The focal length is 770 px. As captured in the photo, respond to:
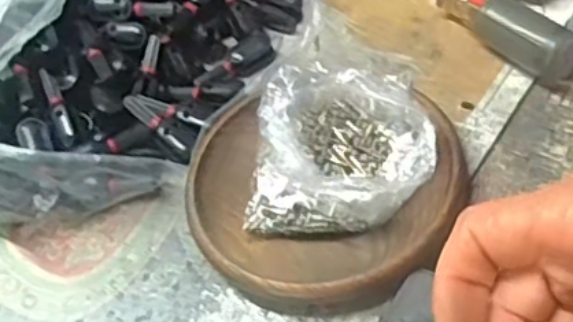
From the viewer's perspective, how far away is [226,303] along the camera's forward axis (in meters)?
0.314

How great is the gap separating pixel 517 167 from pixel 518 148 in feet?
0.035

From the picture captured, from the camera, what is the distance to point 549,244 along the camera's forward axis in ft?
0.713

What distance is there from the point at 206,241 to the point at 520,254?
136 mm

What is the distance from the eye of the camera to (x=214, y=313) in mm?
313

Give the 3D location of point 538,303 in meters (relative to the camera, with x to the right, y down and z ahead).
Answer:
(0.078, 0.044, 0.232)

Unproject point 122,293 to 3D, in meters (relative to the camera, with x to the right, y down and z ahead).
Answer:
(-0.068, 0.056, 0.331)

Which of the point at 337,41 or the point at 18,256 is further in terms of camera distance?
the point at 337,41

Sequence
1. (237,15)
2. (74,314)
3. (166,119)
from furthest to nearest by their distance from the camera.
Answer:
(237,15) → (166,119) → (74,314)

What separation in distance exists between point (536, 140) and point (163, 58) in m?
0.184

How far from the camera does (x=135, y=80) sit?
376 mm

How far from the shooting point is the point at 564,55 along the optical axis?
13.27 inches

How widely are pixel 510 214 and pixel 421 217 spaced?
79mm

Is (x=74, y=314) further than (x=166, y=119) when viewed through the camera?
No

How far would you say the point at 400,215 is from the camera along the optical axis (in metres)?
0.312

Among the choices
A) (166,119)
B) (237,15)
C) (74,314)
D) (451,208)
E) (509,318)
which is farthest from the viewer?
(237,15)

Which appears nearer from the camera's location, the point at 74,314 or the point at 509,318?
the point at 509,318

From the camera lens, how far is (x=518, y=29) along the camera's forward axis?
0.348m

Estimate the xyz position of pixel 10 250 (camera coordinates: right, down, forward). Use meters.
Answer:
(-0.121, 0.040, 0.353)

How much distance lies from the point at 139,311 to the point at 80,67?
12.1 cm

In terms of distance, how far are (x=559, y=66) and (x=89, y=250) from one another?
0.732 ft

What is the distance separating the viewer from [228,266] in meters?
0.306

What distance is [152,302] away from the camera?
324 millimetres
